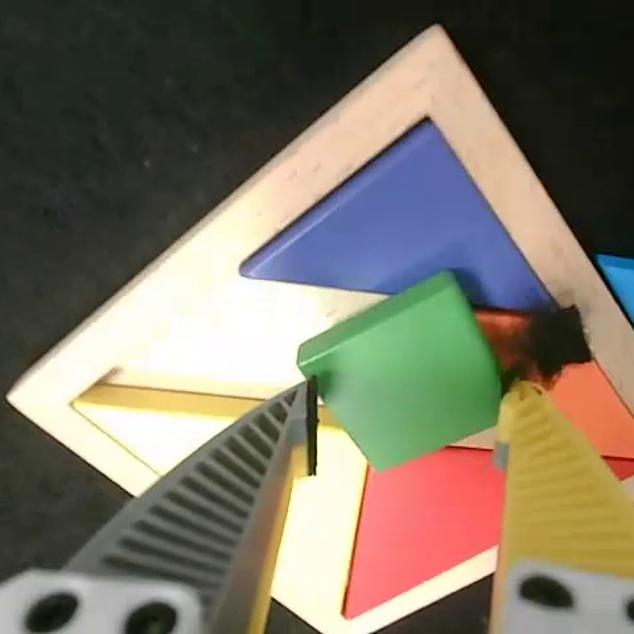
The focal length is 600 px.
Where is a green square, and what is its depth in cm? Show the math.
Pixel: (402, 367)
Endpoints: (332, 413), (487, 340)
Size in the image = sqrt((487 - 332)**2 + (413 - 340)**2) = 171 px
Physical size ~ 3.4 cm
Distance from the camera = focal length * physical size / size in the image = 600 * 3.4 / 171 = 11.9 cm
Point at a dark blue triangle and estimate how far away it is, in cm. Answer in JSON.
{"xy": [402, 225], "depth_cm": 11.4}
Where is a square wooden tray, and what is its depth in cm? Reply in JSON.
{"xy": [190, 292], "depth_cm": 12.1}
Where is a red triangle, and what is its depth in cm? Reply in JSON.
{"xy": [419, 534], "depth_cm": 15.4}
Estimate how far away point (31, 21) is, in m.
0.106
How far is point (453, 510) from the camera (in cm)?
15.0
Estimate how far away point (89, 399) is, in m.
0.135
